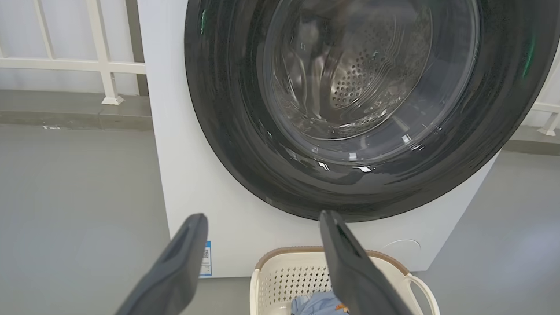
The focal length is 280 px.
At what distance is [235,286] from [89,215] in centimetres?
43.3

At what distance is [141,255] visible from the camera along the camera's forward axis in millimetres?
621

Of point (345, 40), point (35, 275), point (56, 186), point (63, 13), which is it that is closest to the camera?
point (345, 40)

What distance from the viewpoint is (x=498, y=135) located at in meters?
0.423

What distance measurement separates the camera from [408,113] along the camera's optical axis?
0.473 metres

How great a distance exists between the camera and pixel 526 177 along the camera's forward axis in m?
1.191

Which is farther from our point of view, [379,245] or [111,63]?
[111,63]

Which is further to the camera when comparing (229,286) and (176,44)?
(229,286)

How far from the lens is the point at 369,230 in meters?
0.559

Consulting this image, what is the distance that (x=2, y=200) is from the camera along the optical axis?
2.341ft

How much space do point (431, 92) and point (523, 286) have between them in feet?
1.954

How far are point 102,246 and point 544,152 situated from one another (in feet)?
6.369

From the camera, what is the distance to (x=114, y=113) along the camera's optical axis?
1082 millimetres

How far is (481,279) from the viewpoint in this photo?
0.681 meters

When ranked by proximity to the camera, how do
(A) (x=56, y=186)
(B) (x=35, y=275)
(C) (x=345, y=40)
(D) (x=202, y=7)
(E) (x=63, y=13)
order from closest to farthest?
(D) (x=202, y=7)
(C) (x=345, y=40)
(B) (x=35, y=275)
(A) (x=56, y=186)
(E) (x=63, y=13)

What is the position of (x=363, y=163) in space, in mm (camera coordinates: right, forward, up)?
(136, 472, -11)

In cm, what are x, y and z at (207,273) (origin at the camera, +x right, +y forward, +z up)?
(-14.4, 56.0, -23.4)

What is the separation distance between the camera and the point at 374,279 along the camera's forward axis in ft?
0.234

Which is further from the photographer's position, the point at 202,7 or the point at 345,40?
the point at 345,40

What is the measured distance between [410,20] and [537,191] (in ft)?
3.670

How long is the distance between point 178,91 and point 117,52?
0.913m

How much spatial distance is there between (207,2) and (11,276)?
0.660 metres

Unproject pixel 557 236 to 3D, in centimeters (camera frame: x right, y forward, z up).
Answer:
(86.1, 86.3, -24.4)
